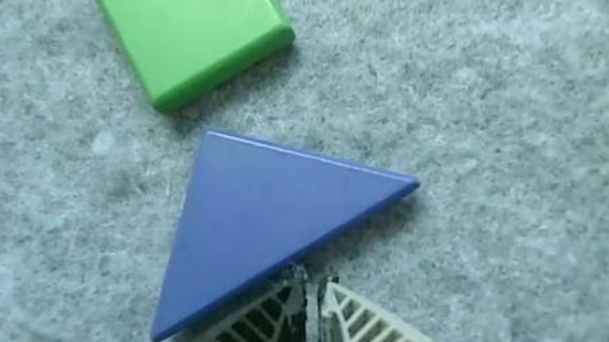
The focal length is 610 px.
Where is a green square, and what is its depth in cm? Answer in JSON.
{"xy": [194, 12], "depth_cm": 13.4}
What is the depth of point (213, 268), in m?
0.127
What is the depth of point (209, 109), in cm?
14.1
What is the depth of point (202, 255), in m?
0.128
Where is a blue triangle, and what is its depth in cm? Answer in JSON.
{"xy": [266, 201], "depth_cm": 12.8}
